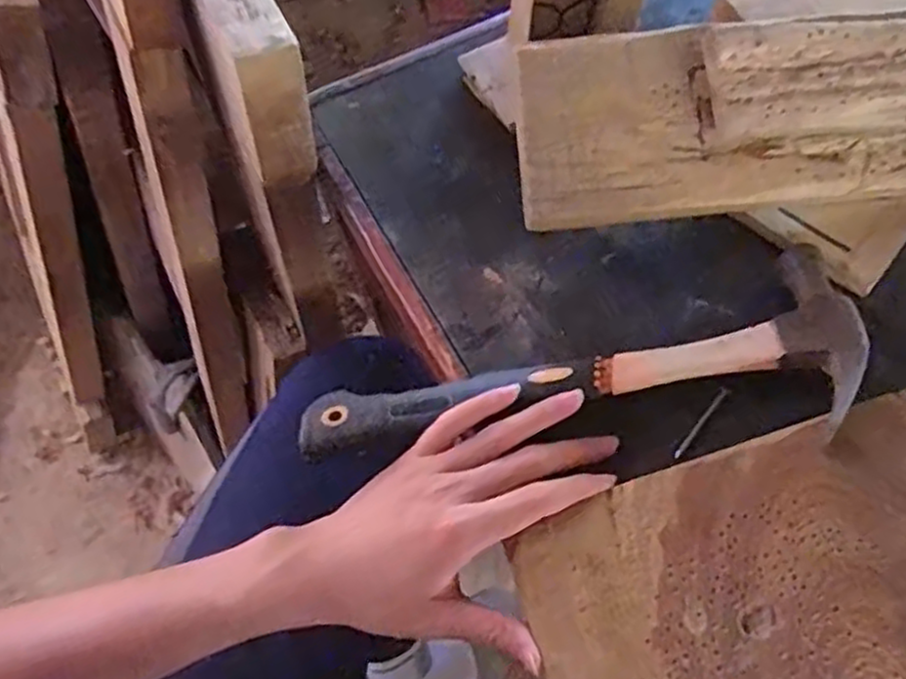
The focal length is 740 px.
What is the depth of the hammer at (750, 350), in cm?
44.5
